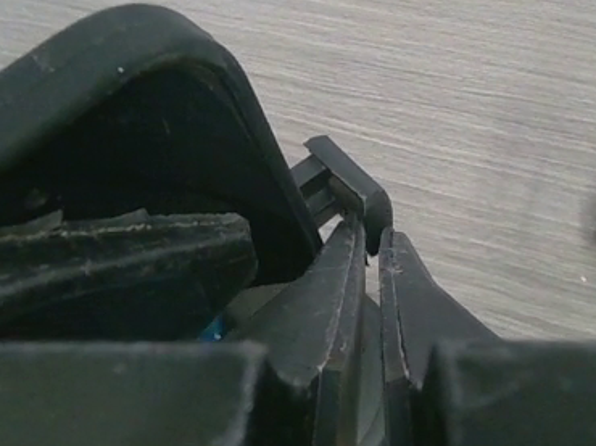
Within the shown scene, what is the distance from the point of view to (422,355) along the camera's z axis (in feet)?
0.252

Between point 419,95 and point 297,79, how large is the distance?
0.082 m

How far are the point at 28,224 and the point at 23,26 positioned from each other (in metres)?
0.458

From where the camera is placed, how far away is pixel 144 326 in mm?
96

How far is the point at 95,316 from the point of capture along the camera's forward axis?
0.281ft

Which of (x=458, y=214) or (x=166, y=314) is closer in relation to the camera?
(x=166, y=314)

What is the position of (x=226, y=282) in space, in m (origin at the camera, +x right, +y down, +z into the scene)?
(-0.012, 0.010, 0.109)

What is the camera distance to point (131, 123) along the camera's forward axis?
88 mm

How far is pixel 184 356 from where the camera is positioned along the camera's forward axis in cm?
3.7

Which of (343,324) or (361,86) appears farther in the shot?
(361,86)

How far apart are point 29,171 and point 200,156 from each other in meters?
0.025

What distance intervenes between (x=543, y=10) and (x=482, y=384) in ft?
1.398

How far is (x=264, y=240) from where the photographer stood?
0.131 metres

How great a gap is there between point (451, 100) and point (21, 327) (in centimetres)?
34.5

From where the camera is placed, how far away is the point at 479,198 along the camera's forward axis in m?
0.353

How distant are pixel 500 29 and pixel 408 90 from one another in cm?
7.9

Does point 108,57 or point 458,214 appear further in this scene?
point 458,214

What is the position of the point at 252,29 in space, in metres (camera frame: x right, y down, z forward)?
(-0.032, -0.136, 0.442)

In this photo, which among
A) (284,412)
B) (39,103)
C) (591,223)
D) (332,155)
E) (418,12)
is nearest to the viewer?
(284,412)

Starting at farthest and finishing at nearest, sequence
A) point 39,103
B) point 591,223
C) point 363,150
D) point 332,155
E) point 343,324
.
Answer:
point 363,150
point 591,223
point 332,155
point 343,324
point 39,103

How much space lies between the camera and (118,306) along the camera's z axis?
88mm

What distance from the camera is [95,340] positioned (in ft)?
0.289

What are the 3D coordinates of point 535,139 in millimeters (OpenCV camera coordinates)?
(142, -50, 362)
